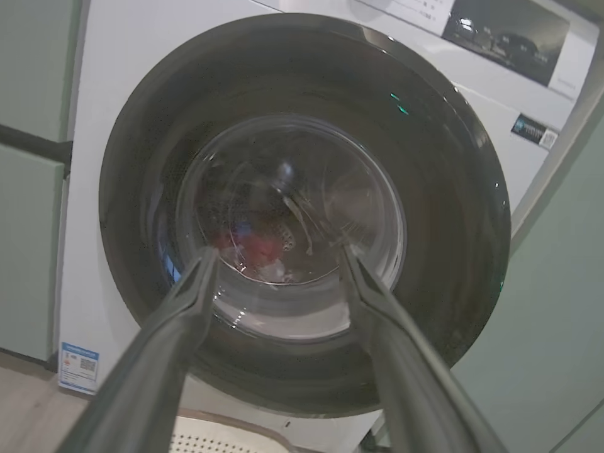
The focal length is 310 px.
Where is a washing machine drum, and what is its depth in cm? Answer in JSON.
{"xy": [298, 145], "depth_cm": 41.2}
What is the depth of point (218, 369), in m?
0.44
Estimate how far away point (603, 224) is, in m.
0.44
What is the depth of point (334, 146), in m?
0.41
